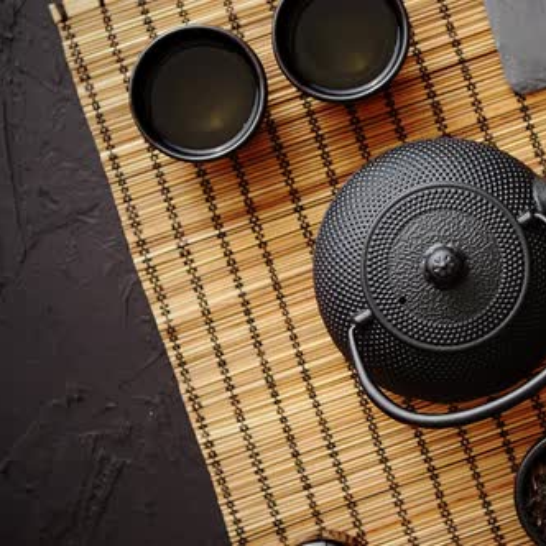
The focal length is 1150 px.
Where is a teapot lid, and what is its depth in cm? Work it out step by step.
Position in the image: (446, 267)
Edges: (380, 321), (510, 212)
Apparent span = √((510 − 380)² + (321 − 212)²) = 170 px
Real span ≈ 8.8 cm
Depth = focal length × real span / apparent span = 1150 × 8.8 / 170 = 59.5 cm
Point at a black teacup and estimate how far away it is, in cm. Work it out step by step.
Position in the image: (198, 92)
Edges: (137, 120), (260, 64)
Apparent span = √((260 − 137)² + (120 − 64)²) = 135 px
Real span ≈ 8.1 cm
Depth = focal length × real span / apparent span = 1150 × 8.1 / 135 = 69.0 cm
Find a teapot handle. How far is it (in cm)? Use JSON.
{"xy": [520, 390], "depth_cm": 57.0}
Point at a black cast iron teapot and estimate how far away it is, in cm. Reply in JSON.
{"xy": [453, 277], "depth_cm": 57.9}
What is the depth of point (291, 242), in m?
0.714
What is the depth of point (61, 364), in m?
0.742
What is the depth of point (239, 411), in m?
0.714
